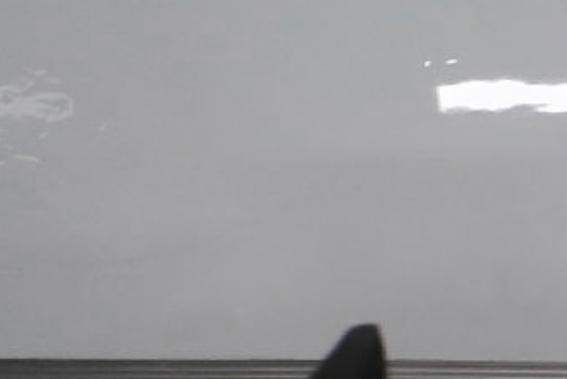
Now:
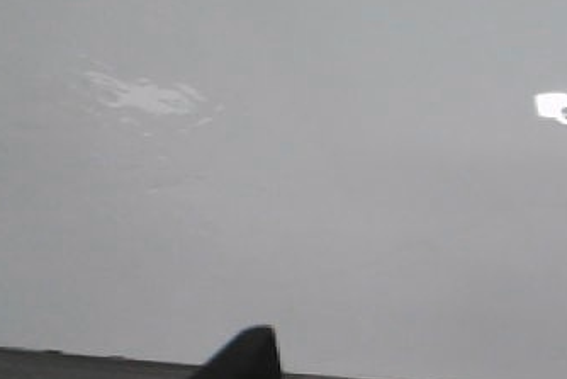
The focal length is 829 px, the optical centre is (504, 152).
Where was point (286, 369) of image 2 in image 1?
[137, 351]
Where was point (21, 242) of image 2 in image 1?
out of view
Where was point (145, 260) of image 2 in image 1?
out of view
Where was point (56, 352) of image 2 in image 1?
out of view
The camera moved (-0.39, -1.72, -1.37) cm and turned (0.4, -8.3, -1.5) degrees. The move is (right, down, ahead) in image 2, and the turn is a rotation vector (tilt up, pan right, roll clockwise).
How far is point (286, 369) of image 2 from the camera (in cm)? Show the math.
Match in image 1: (137, 351)
Lens distortion: small
Corrected for the turn = (137, 351) rotated by (-0.4, 8.3, 1.5) degrees = (268, 339)
Shift in y = 339 - 369 = -30 px
Pixels from centre = 339 - 152 = 187 px
Depth = (focal length * move down - pixels from centre * move ahead) / shift = (829 * (-1.72) - 187 * (-1.37)) / (-30) = (-1425.88 - (-256.19)) / (-30) = -1169.69 / (-30) = 39.0 cm
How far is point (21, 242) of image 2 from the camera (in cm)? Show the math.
Match in image 1: out of view, so can't triangulate
Depth by eye ≈ 41.2 cm
